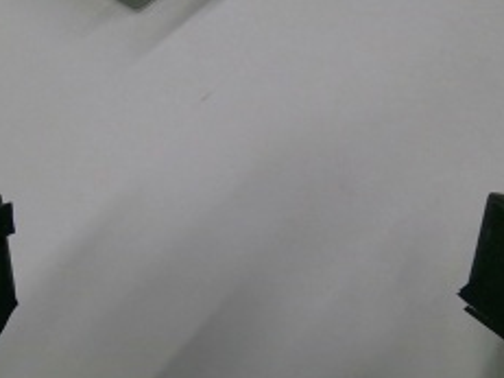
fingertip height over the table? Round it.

Approx. 3 centimeters

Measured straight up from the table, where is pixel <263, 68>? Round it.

Approx. 0 centimeters

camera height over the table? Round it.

Approx. 13 centimeters

